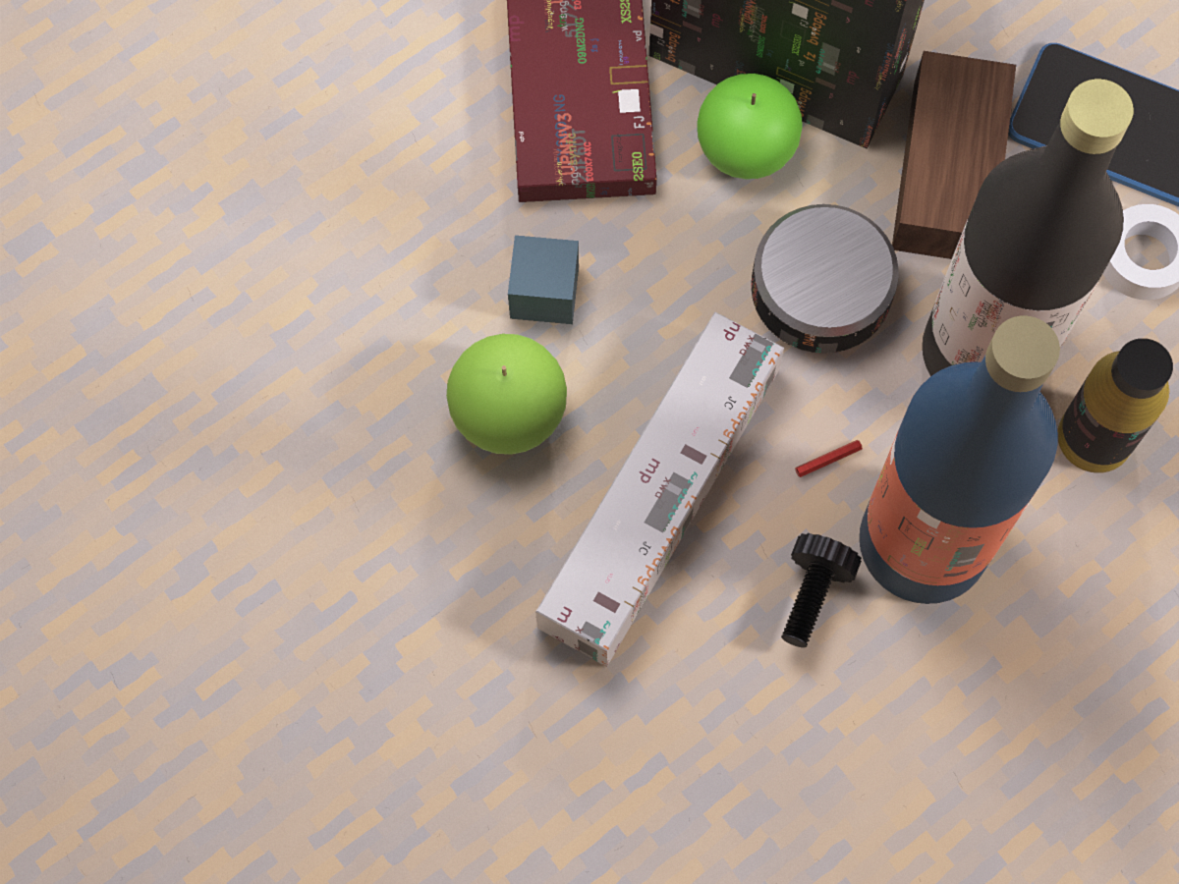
Which of the bottle at <1036, 233> and the spot at pixel <762, 317> is at the front, depth-wise? Reply in plain English.

Should be the bottle at <1036, 233>.

Give me the range from the camera to the spot at pixel <1078, 398>. Reply in plain English.

It's 46.6 in away.

Depth to the bolt at <815, 584>, please. Reply in plain English.

The camera is 46.5 in from the bolt at <815, 584>.

I'm checking: the spot at pixel <743, 869> further than 100 in from the camera? Reply YES or NO.

NO

Tell me how far into the scene the spot at pixel <493, 798> sits, measured from the camera. Reply in plain English.

About 46.0 in from the camera.

Along the viewing direction, how far away is the spot at pixel <903, 35>? Reply in plain English.

I'd say 47.4 in.

What distance separates the spot at pixel <493, 798> from the bolt at <815, 584>? Reply in plain English.

It's about 8.5 in.

